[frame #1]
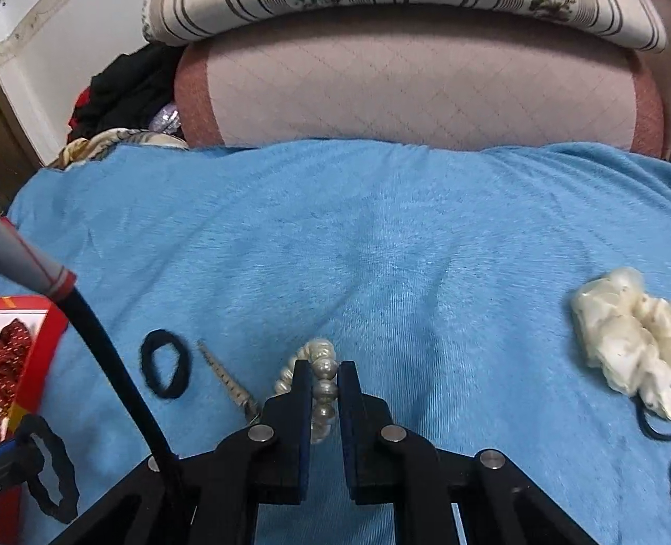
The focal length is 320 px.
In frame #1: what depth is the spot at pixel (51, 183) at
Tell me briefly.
Close to 43.3 centimeters.
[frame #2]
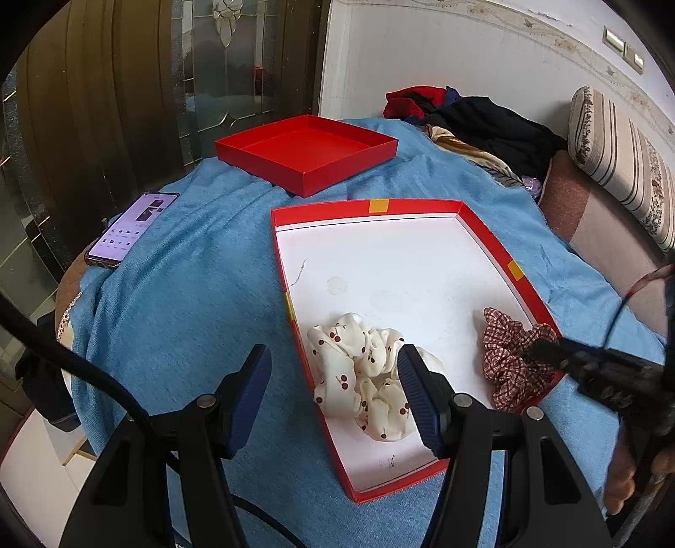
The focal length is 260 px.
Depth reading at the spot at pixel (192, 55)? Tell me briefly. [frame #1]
Depth: 38.3 centimeters.
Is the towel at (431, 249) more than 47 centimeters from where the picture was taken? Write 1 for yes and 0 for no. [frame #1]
0
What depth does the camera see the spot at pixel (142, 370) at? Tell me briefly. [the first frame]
19.2 centimeters, roughly.
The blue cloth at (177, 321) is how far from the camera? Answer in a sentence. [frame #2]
I'd estimate 19.1 centimeters.
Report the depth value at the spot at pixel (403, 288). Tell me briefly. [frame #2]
About 24.1 centimeters from the camera.
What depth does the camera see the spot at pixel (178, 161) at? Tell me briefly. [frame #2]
About 57.7 centimeters.
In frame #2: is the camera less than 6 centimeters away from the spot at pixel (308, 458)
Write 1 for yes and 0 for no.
0
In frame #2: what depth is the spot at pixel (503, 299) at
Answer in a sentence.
I'd say 25.0 centimeters.
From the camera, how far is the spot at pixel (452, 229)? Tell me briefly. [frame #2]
31.4 centimeters.
